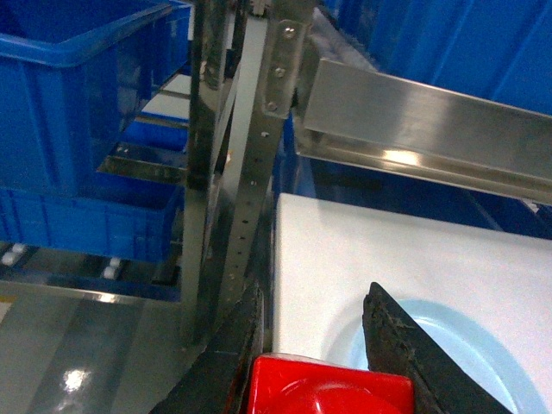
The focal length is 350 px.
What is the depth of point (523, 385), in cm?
32.2
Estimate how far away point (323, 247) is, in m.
0.40
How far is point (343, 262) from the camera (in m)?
0.39
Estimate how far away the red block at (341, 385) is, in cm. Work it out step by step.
True size ≈ 3.3 cm
Endpoints: (249, 385), (412, 385)
Size in the image = 412 − 249 = 163 px
Distance from the camera = focal length × true size / size in the image = 350 × 3.3 / 163 = 7.1 cm
